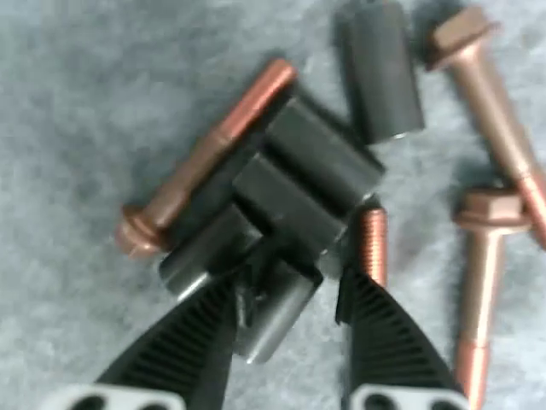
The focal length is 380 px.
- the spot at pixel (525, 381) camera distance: 13 cm
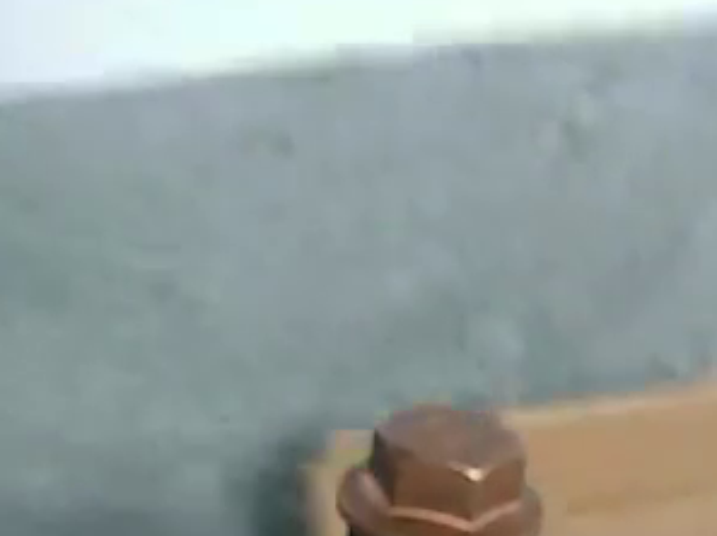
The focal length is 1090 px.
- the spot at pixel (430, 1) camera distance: 35 cm
